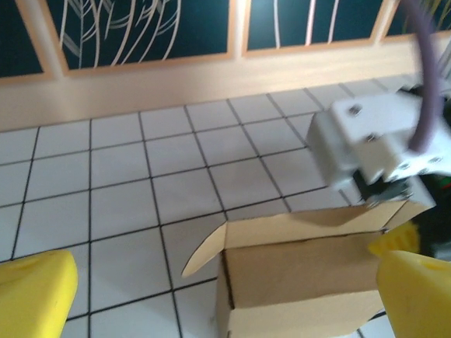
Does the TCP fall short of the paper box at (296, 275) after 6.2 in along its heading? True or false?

False

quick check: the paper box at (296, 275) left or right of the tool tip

right

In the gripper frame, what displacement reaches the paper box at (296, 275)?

Right 2.3 in; down 4.9 in; forward 4.3 in

